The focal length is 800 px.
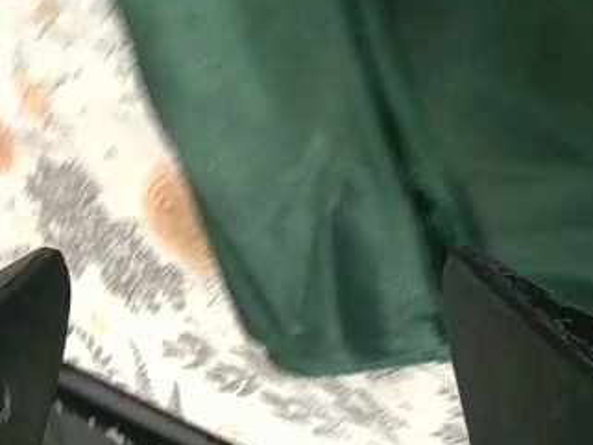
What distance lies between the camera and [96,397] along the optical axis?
388mm

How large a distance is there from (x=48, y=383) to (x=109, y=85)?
15.7 cm

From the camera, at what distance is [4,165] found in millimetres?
331

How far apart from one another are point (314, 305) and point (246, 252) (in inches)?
1.12

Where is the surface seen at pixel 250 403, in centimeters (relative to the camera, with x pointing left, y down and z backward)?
(1.9, 7.1, -32.1)

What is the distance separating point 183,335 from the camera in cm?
32.2

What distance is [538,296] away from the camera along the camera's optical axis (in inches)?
4.63

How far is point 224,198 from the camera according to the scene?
0.823 ft

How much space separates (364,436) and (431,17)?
0.162 metres

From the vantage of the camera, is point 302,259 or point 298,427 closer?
point 302,259

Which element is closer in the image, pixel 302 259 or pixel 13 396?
pixel 13 396

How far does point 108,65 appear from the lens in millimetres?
267

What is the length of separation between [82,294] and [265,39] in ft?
0.582

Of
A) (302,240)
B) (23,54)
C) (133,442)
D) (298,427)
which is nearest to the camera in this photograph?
(302,240)

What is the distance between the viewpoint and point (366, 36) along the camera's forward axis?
0.201 meters

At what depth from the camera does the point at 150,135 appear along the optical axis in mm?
273

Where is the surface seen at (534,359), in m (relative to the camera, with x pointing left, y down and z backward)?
(-0.029, 0.017, -0.102)

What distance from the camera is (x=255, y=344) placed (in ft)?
0.983

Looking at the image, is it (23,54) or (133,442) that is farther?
(133,442)

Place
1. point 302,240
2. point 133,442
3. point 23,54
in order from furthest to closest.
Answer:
point 133,442 → point 23,54 → point 302,240

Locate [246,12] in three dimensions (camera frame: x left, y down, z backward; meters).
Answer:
(0.014, -0.057, -0.214)

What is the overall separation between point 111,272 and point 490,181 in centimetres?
17.9

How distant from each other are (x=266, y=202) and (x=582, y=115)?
0.097 m
